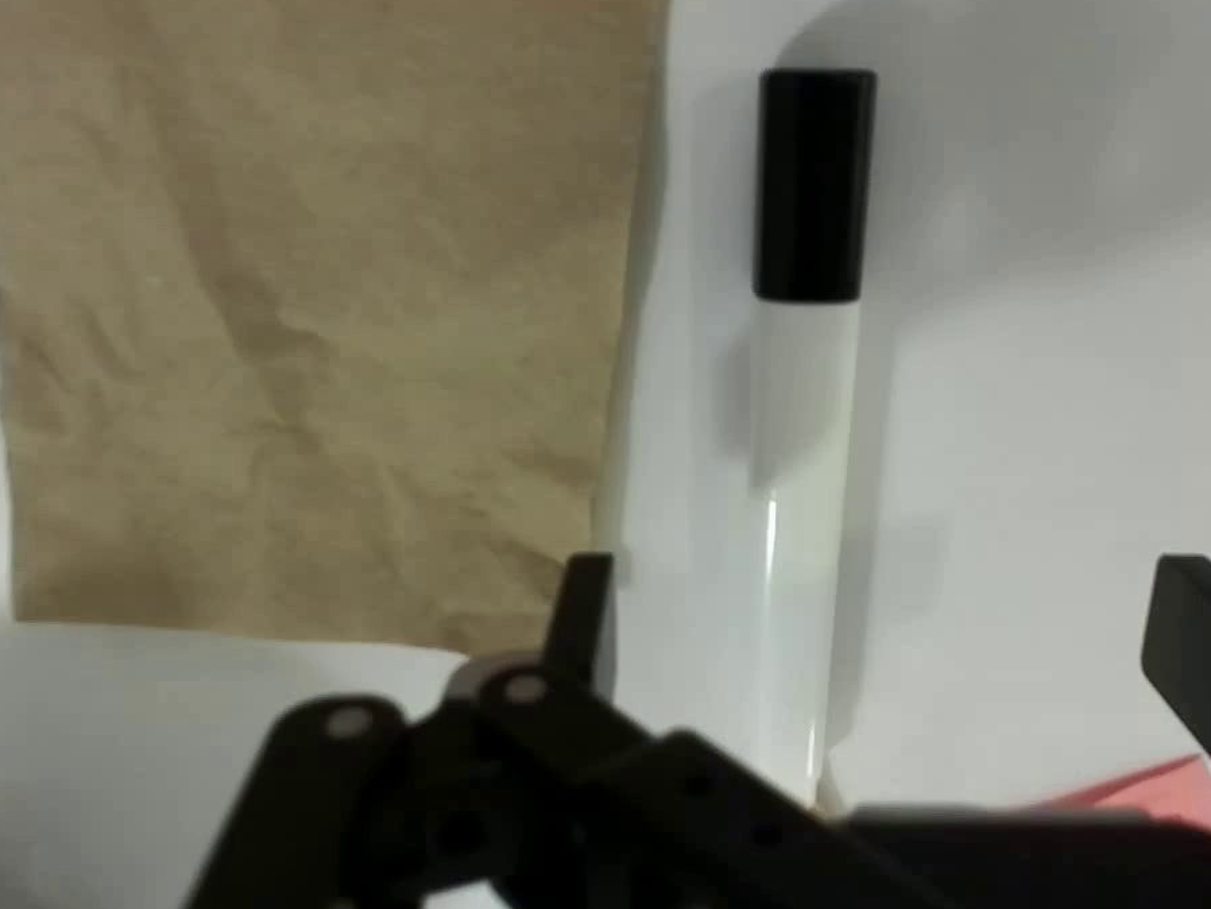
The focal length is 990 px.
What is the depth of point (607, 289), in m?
0.166
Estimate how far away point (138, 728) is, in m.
0.196
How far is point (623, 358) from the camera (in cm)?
17.3
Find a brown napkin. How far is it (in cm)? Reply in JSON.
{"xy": [310, 174], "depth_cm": 15.5}
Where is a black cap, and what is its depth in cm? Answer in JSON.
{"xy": [820, 100], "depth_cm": 15.0}
